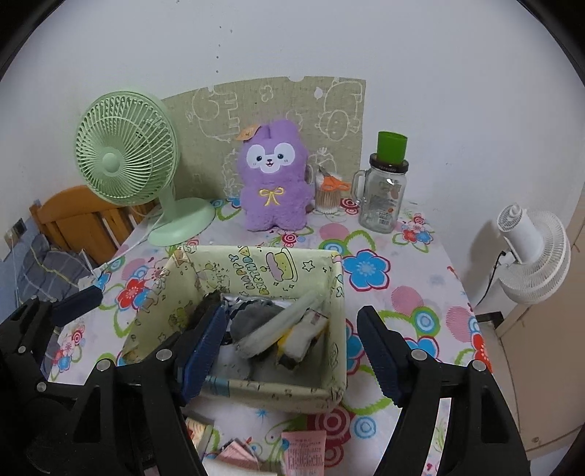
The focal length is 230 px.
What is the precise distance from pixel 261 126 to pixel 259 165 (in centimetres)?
9.8

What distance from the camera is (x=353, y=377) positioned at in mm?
225

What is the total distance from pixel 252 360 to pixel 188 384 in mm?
195

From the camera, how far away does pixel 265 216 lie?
0.412 metres

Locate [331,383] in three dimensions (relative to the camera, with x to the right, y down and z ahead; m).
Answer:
(0.030, 0.098, 0.145)

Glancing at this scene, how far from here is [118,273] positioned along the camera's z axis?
0.364 meters

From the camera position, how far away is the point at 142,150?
0.853 ft

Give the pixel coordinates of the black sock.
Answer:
(208, 300)

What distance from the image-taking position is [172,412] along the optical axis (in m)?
0.047

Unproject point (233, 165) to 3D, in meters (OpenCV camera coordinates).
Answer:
(-0.137, -0.204, 0.499)

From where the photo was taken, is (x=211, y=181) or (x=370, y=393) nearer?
(x=370, y=393)

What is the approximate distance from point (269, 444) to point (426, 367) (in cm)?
20.6

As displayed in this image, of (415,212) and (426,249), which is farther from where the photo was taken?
(415,212)

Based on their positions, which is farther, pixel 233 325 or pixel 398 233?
pixel 398 233

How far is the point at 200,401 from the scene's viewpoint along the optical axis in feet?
0.671

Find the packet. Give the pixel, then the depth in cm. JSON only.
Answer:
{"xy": [281, 325], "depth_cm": 19.6}

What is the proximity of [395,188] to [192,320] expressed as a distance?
38.1 cm

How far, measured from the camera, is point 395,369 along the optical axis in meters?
0.066

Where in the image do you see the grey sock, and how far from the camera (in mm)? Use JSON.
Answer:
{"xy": [252, 318], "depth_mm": 233}

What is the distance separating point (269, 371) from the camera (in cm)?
23.2
